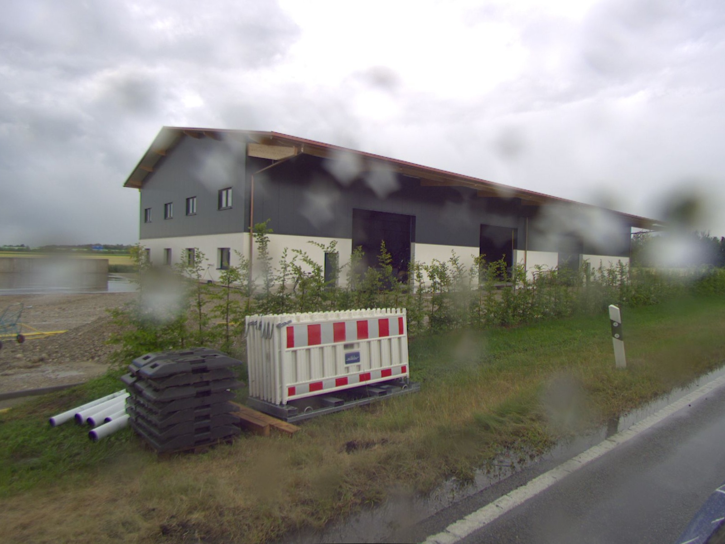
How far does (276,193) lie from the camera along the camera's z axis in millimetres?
25661

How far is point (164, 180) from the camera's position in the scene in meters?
35.5

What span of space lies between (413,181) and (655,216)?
34658mm

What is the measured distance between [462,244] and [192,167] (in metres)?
21.1

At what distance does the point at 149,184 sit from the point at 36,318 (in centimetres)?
2814

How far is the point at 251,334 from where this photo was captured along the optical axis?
5.91 meters

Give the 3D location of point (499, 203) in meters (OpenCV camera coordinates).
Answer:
(12.17, -5.83, 39.74)

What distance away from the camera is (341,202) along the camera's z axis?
2868cm

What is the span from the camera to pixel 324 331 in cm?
574

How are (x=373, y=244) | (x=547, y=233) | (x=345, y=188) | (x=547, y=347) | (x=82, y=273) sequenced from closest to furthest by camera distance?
1. (x=547, y=347)
2. (x=345, y=188)
3. (x=82, y=273)
4. (x=547, y=233)
5. (x=373, y=244)

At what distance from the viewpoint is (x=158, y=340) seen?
21.7 feet

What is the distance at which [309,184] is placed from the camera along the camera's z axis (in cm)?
2707

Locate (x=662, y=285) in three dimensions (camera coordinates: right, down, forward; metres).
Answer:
(13.51, 0.60, 20.06)

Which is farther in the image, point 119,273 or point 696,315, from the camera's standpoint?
point 119,273

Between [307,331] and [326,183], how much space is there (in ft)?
75.7

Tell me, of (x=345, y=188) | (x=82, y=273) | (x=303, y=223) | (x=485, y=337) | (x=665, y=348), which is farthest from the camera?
(x=82, y=273)

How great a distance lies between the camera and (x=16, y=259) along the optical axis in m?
36.5

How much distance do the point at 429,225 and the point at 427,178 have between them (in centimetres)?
345

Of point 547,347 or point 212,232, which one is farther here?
point 212,232

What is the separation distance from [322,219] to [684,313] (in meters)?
18.8

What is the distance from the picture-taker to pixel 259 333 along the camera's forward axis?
18.9ft

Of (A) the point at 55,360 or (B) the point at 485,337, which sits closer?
(A) the point at 55,360

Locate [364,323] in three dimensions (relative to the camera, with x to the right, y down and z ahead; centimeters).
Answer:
(2, 68, 621)
